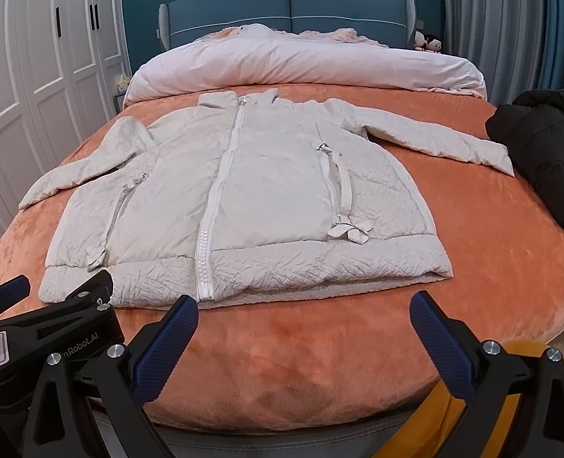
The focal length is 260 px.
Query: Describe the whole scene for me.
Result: A pale jacket is spread out on an orange plush bed cover, with its zip closed and its sleeves stretched out to the sides. Behind it are bunched-up white bedding and a blue-grey headboard, with white cupboard doors on the left and curtains on the right. Black gripper parts with dark blue pads show at the bottom of the view, and a dark padded item lies at the right edge.
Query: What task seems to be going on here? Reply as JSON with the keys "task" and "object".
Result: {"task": "probably folding or arranging clothing", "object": "jacket"}
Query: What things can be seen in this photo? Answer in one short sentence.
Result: A jacket, a bed with a plush cover, bunched-up bedding, a headboard, cupboard doors, curtains, a dark padded item, something yellow and black gripper parts.
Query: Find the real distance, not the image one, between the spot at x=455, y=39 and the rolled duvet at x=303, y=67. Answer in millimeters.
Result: 1662 mm.
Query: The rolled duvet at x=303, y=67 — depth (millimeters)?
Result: 855 mm.
